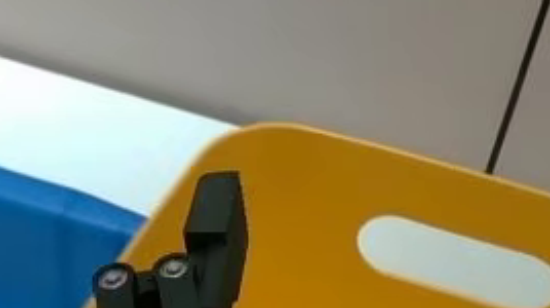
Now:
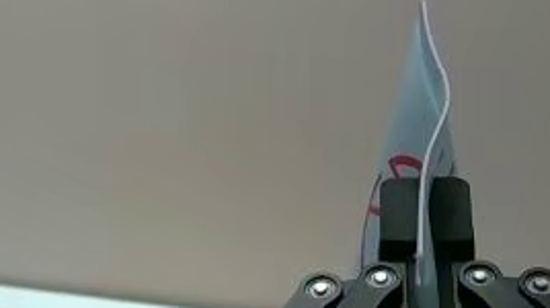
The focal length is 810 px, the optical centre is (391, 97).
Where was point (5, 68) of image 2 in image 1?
out of view
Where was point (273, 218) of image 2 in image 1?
out of view
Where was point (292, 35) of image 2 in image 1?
out of view
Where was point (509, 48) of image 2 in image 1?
out of view
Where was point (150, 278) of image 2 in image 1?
out of view
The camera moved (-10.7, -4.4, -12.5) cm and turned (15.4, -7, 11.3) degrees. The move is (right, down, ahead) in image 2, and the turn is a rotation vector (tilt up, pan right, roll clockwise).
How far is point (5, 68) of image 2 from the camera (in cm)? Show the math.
Match in image 1: out of view, so can't triangulate
Estimated depth ≈ 59.8 cm
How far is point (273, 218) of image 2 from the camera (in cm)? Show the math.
Match in image 1: out of view, so can't triangulate
Estimated depth ≈ 59.5 cm
